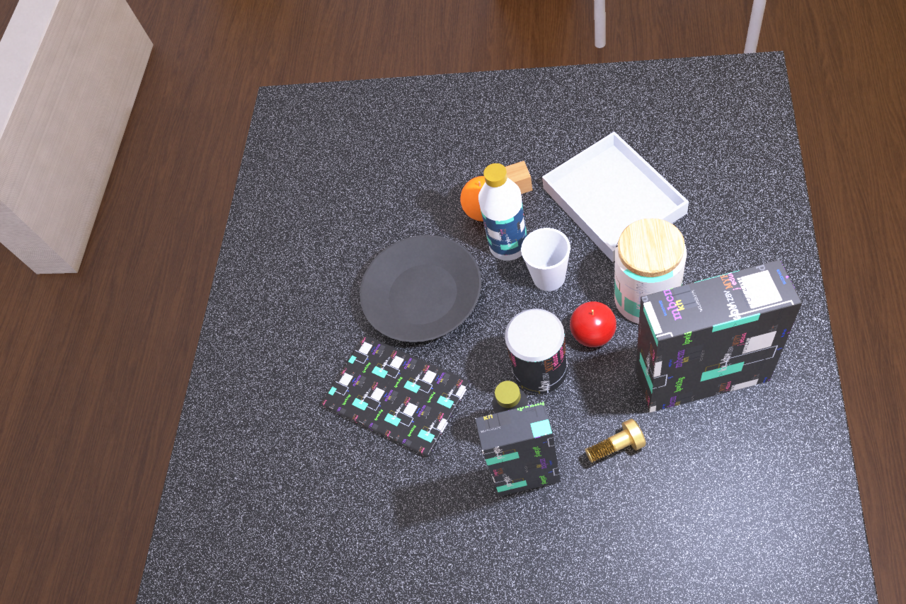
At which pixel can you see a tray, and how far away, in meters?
(612, 192), 1.247 meters

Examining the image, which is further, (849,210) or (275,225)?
(849,210)

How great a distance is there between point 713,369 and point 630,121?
0.485 metres

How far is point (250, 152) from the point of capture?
1410 mm

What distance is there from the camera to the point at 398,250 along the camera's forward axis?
1.238 m

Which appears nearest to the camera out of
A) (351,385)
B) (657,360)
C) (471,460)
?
(657,360)

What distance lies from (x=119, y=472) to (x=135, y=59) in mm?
1237

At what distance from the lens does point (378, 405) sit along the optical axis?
3.708 feet

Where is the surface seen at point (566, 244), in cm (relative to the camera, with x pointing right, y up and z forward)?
(15.5, 7.9, 113.5)

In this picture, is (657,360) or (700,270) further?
(700,270)

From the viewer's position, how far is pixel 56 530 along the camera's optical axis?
70.19 inches

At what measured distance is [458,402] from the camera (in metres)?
1.122

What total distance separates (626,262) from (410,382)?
33.5 centimetres

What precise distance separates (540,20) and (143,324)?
1.323m

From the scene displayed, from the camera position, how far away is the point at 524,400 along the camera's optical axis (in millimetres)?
1019

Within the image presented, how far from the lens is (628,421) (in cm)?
104.0

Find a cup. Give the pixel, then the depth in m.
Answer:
[546,254], 1.187 m

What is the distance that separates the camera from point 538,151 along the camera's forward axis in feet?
4.302

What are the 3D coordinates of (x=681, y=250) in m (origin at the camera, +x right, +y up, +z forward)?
(0.281, 0.063, 1.023)
